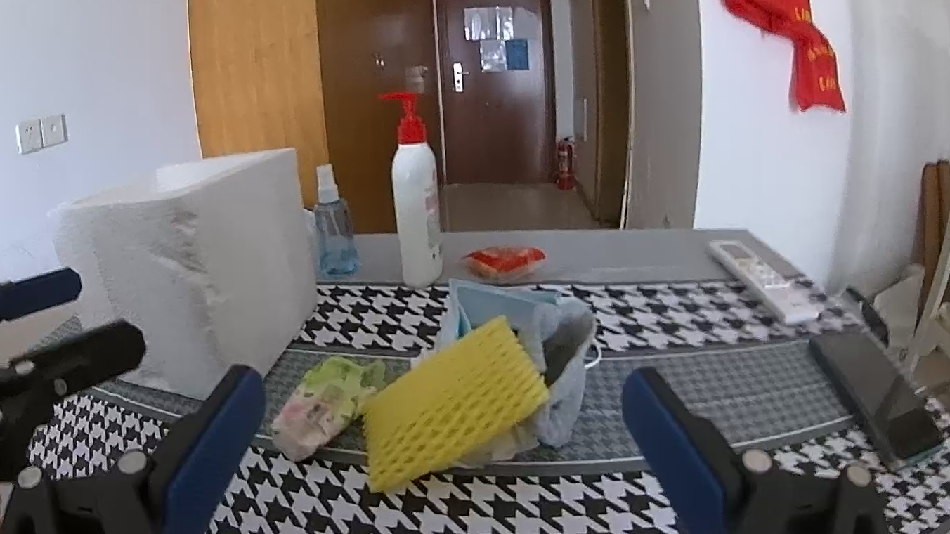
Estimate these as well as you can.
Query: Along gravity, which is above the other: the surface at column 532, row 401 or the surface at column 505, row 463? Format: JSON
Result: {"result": "surface at column 532, row 401"}
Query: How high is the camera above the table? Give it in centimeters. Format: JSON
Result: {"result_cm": 20.2}
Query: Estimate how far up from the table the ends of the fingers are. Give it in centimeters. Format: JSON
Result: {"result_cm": 12.2}
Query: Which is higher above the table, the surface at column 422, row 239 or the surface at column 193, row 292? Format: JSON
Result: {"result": "surface at column 193, row 292"}
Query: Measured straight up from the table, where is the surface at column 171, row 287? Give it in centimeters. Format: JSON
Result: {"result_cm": 10.2}
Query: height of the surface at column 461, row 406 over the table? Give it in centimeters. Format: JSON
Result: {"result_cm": 4.3}
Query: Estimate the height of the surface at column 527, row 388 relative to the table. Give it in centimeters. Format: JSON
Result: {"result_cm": 5.5}
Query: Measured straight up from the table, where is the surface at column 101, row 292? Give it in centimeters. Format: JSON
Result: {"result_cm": 9.4}
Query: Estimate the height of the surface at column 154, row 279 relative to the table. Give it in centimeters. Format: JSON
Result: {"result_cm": 10.8}
